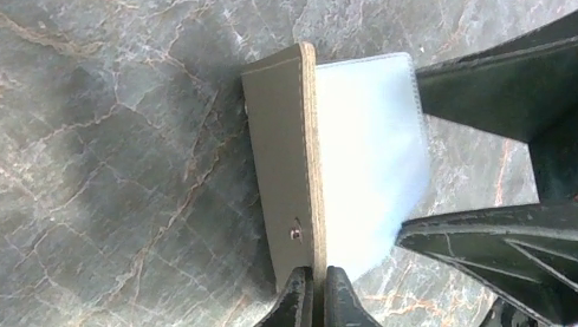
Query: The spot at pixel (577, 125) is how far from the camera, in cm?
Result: 21.1 cm
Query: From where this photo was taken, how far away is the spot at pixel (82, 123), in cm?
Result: 16.5 cm
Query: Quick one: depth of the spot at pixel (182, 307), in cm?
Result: 19.0 cm
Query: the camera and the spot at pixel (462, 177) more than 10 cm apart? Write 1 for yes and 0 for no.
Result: 1
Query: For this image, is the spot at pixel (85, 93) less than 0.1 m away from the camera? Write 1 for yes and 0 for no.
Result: 0
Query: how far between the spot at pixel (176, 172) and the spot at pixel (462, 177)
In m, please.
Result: 0.225 m
